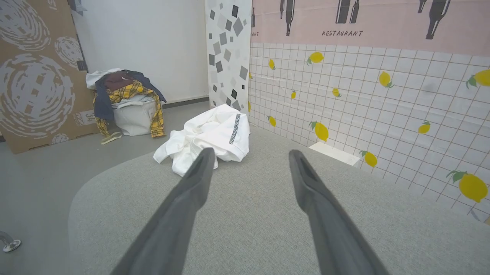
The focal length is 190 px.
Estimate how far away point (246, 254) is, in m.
0.239
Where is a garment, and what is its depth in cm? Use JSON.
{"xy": [216, 130], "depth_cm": 40.6}
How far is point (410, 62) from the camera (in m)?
0.649
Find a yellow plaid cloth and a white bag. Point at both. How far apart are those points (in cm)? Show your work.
Yellow plaid cloth: pixel (123, 94), depth ≈ 122.8 cm
White bag: pixel (133, 112), depth ≈ 130.0 cm
Difference across the image ≈ 11.3 cm
Depth difference = 130.0 − 122.8 = 7.2 cm
Total distance = √(difference across the image² + depth difference²) = √(11.3² + 7.2²) = 13.4 cm
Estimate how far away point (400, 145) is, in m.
0.740
